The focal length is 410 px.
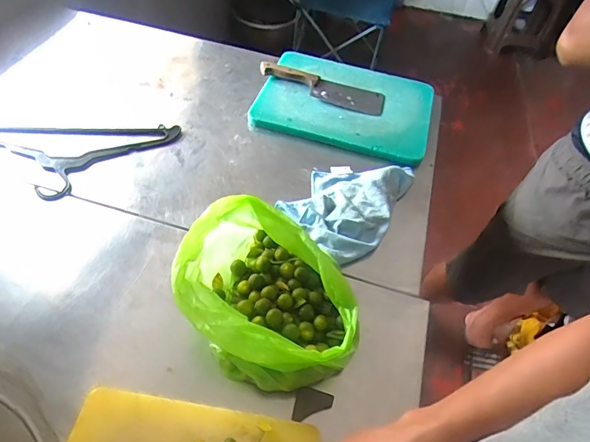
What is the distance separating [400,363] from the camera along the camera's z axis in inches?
23.63

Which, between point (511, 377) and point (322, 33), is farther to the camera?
point (322, 33)

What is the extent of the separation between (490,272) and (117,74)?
104.9 centimetres

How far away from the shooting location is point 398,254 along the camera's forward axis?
72.6cm

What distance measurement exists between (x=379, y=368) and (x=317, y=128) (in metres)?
0.514

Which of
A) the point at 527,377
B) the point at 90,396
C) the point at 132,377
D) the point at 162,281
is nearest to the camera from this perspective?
the point at 527,377

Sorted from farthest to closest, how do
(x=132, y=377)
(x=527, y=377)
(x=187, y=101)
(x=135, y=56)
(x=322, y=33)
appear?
1. (x=322, y=33)
2. (x=135, y=56)
3. (x=187, y=101)
4. (x=132, y=377)
5. (x=527, y=377)

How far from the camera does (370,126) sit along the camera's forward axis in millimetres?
904

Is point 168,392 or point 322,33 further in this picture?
point 322,33

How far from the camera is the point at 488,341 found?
4.562 ft

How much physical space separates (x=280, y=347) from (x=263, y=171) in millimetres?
408

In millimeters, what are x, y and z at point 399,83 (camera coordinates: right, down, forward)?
(245, -324, 963)

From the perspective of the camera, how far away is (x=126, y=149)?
810 mm

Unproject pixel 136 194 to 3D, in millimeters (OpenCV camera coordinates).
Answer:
(-292, -49, 758)

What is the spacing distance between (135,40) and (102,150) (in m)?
0.390

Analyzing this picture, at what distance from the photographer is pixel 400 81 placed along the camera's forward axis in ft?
3.158

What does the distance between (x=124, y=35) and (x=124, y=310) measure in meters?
0.762

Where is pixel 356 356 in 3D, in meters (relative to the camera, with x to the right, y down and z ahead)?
(0.090, 0.199, 0.601)

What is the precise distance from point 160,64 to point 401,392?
0.923m

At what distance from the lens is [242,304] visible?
602 millimetres

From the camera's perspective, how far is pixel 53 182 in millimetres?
754

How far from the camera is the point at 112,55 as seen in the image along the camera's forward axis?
3.412 feet

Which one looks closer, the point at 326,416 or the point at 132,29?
the point at 326,416
